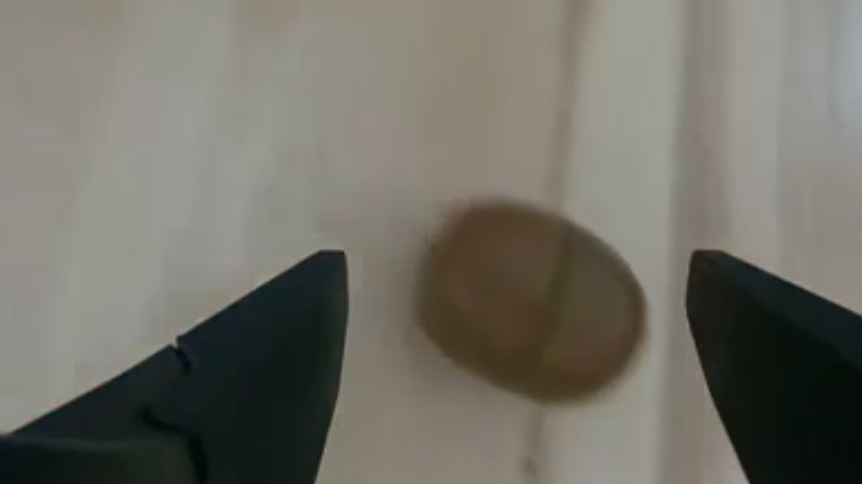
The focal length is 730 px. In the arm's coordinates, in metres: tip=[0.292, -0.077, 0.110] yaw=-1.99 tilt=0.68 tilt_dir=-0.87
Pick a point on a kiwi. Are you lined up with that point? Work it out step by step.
Kiwi: pixel (532, 298)
Spot straight below the gripper: (361, 322)
Offset right in the image: about 0.036 m
Offset up in the image: about 0.005 m
Image right, in the arm's axes = (cos(yaw), sin(yaw)) = (cos(-1.99), sin(-1.99)) = (-0.407, -0.913)
Image up, in the arm's axes = (-sin(yaw), cos(yaw)) = (0.913, -0.407)
Move = offset right * image right + offset up * image up = 0.036 * (-0.407, -0.913) + 0.005 * (0.913, -0.407) = (-0.010, -0.035) m
Target = tip + move = (0.292, -0.077) + (-0.010, -0.035) = (0.282, -0.112) m
Distance to move = sqrt((-0.010)^2 + (-0.035)^2) = 0.036 m
Lined up (within 0.02 m)? 0.036 >= 0.02, so no
